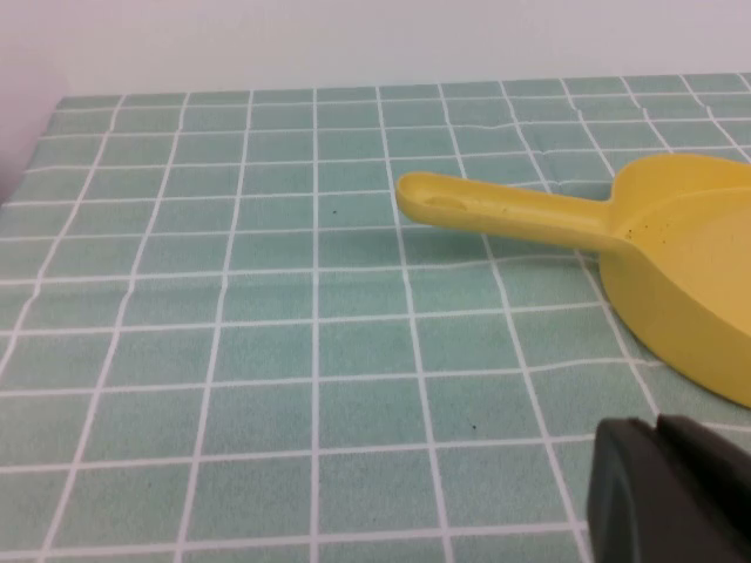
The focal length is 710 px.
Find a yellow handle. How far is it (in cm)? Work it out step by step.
Pixel: (437, 199)
Endpoints: (396, 193), (606, 228)
Apparent size = √((606 − 396)² + (228 − 193)²) = 213 px
Physical size ≈ 10.7 cm
Depth = focal length × physical size ÷ apparent size = 710 × 10.7 ÷ 213 = 35.7 cm
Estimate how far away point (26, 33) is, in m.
0.550
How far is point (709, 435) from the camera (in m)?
0.103
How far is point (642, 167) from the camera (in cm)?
41.4
